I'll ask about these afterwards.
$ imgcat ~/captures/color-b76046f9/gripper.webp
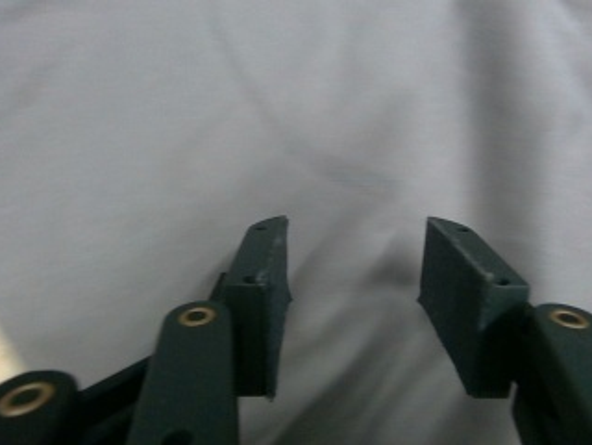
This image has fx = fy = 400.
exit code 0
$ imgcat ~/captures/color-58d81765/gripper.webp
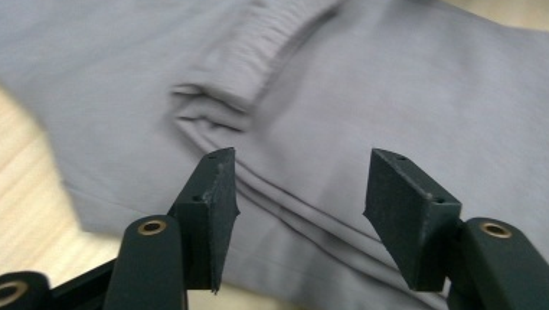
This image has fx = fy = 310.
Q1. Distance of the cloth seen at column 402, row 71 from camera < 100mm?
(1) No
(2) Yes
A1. (1) No

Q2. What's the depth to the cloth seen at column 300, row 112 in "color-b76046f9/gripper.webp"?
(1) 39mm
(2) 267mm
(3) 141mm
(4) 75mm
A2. (3) 141mm

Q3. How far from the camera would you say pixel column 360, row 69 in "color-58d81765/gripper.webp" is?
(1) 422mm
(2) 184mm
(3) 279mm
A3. (2) 184mm

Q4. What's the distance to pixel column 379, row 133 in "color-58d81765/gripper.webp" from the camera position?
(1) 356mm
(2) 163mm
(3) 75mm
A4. (2) 163mm

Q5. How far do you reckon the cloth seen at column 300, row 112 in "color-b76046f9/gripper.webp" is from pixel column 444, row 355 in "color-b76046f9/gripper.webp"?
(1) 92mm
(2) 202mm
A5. (1) 92mm

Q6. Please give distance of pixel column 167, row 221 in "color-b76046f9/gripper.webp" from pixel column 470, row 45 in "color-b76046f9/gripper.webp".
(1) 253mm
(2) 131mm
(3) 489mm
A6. (2) 131mm

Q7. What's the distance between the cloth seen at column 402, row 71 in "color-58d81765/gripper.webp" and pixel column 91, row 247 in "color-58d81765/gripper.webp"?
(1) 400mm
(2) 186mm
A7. (2) 186mm

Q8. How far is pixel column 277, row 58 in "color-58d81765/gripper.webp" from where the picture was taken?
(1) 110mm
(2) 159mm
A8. (2) 159mm

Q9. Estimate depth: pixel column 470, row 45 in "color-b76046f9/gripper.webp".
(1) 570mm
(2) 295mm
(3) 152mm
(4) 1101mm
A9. (3) 152mm

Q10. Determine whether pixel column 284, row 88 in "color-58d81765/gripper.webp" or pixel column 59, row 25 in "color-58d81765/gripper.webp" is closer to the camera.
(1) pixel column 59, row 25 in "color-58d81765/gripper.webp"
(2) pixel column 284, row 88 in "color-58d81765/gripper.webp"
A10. (2) pixel column 284, row 88 in "color-58d81765/gripper.webp"

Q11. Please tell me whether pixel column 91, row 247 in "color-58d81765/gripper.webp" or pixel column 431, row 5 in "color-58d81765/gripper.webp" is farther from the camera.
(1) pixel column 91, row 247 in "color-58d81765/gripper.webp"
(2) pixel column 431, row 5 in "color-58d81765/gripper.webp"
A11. (2) pixel column 431, row 5 in "color-58d81765/gripper.webp"

